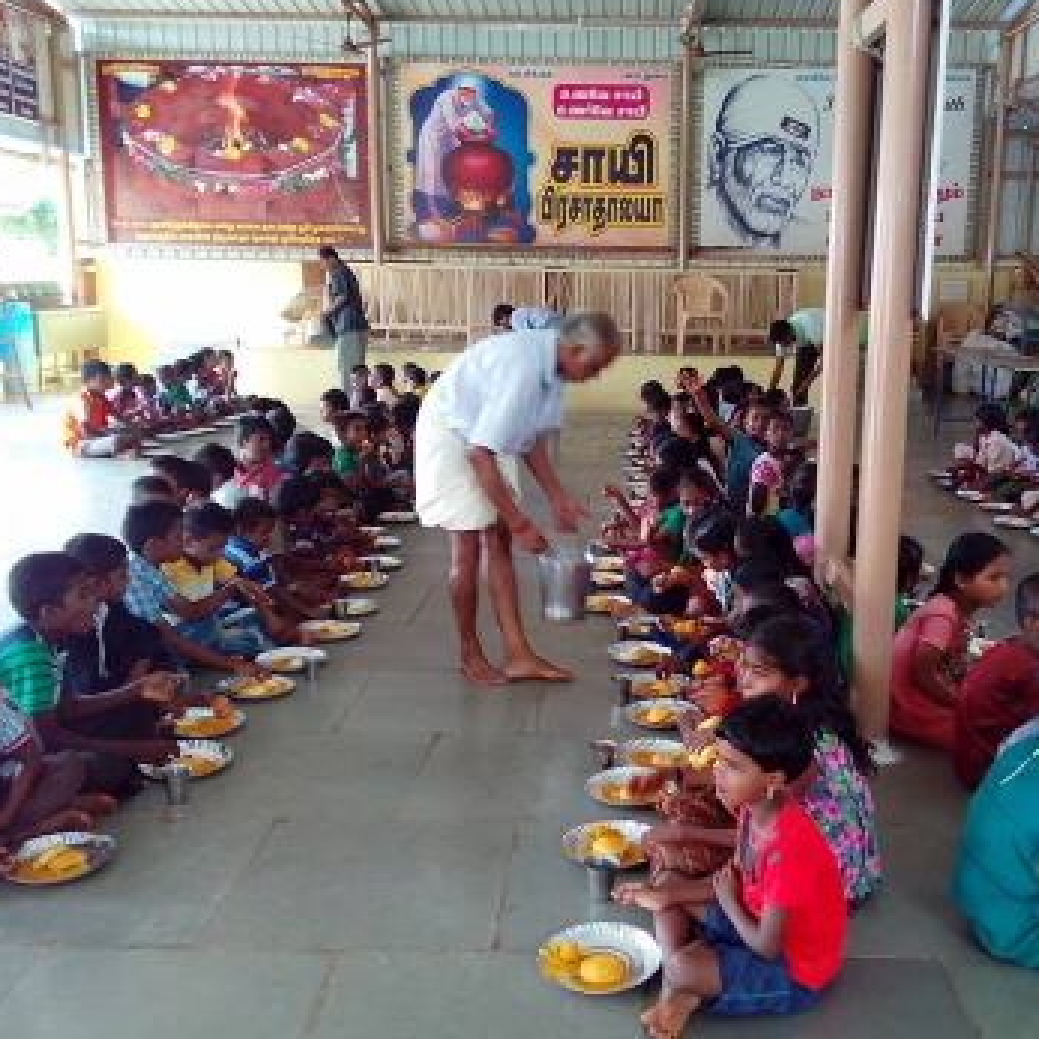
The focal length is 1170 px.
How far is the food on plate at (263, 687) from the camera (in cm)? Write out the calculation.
Edges: (233, 691), (294, 684)
True size ≈ 22.5 cm
Size in the image = √((294 − 233)² + (691 − 684)²) = 61 px
Depth = focal length × true size / size in the image = 1170 × 22.5 / 61 = 431.6 cm
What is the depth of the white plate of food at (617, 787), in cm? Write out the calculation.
Edges: (585, 791), (661, 791)
True size ≈ 22.9 cm
Size in the image = 661 − 585 = 76 px
Depth = focal length × true size / size in the image = 1170 × 22.9 / 76 = 352.5 cm
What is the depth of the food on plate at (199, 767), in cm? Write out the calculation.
Edges: (177, 761), (222, 763)
True size ≈ 14.1 cm
Size in the image = √((222 − 177)² + (763 − 761)²) = 45 px
Depth = focal length × true size / size in the image = 1170 × 14.1 / 45 = 366.6 cm
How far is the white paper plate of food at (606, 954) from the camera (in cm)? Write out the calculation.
Edges: (537, 956), (661, 956)
True size ≈ 28.1 cm
Size in the image = 661 − 537 = 124 px
Depth = focal length × true size / size in the image = 1170 × 28.1 / 124 = 265.1 cm
